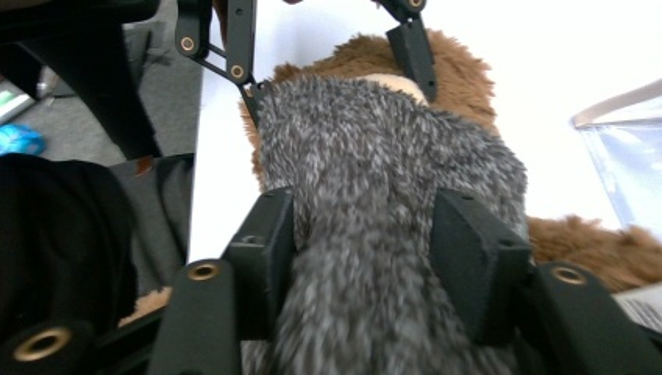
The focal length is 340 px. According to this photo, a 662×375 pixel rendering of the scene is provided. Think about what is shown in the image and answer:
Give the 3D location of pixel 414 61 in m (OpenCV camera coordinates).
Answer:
(0.040, -0.060, 0.163)

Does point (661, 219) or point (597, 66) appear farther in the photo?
point (597, 66)

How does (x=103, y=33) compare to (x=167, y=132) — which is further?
(x=167, y=132)

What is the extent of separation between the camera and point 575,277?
6.2 centimetres

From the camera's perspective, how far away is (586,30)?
0.307 m

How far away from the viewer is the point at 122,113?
43.7cm

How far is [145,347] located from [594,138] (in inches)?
12.37

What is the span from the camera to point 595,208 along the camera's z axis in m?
0.235

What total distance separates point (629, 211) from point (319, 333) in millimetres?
267

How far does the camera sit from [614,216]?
0.759 feet

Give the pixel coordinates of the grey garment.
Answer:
(375, 141)

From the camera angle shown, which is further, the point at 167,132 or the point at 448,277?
the point at 167,132

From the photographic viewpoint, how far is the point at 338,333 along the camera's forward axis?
0.066 metres

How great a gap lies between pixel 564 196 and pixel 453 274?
21.3 cm

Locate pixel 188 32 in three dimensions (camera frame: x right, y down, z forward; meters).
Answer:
(-0.062, -0.067, 0.146)

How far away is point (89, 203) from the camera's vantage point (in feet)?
1.076

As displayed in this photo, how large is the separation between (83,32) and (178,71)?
976mm

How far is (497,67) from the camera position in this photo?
11.49 inches
